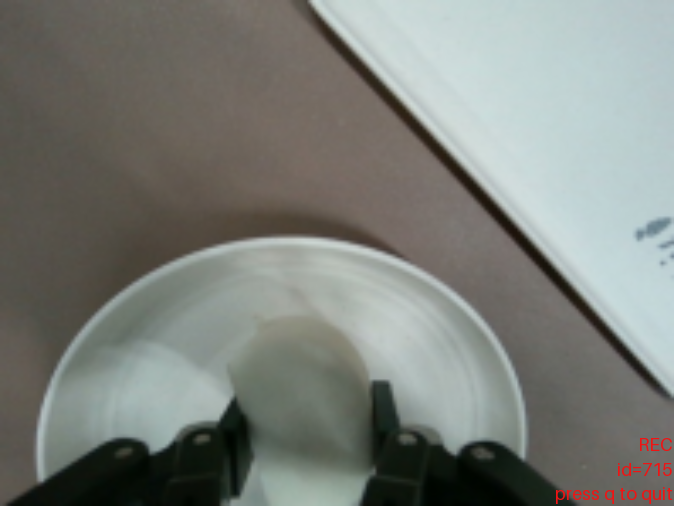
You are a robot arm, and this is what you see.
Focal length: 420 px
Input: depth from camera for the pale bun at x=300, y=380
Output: Approximately 13.4 centimeters.
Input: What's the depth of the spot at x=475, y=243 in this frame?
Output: Approximately 18.0 centimeters.
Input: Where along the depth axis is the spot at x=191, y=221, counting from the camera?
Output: Approximately 16.8 centimeters.
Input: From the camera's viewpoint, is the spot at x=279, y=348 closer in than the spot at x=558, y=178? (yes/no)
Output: Yes.
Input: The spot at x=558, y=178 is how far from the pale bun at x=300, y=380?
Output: Approximately 13.0 centimeters.
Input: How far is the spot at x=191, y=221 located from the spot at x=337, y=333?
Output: Approximately 7.3 centimeters.
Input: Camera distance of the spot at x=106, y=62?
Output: Approximately 15.1 centimeters.
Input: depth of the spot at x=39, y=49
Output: Approximately 14.9 centimeters.
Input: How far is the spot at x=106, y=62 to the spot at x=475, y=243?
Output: Approximately 15.8 centimeters.
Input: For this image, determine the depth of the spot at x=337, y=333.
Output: Approximately 16.4 centimeters.
